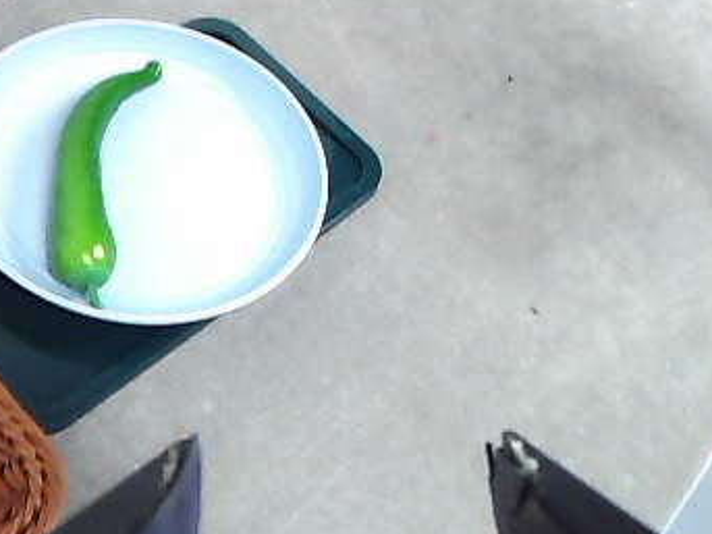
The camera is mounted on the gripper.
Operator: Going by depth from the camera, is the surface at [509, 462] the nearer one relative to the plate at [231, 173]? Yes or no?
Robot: yes
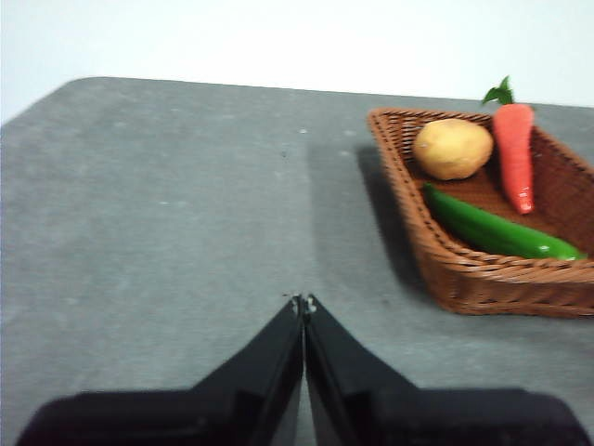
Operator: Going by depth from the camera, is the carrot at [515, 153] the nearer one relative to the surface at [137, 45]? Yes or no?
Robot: yes
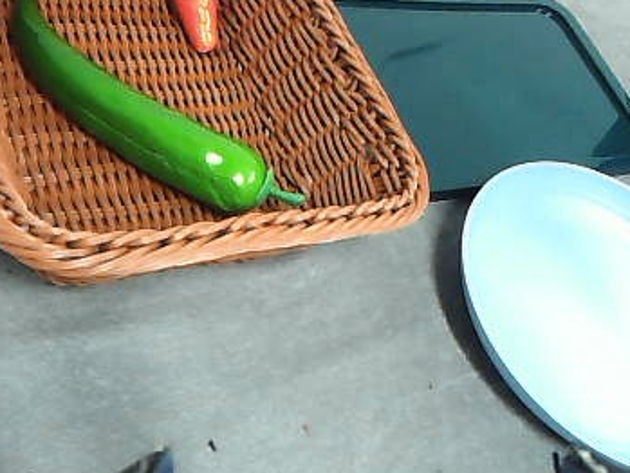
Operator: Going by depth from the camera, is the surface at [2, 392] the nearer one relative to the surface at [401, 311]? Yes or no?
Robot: yes
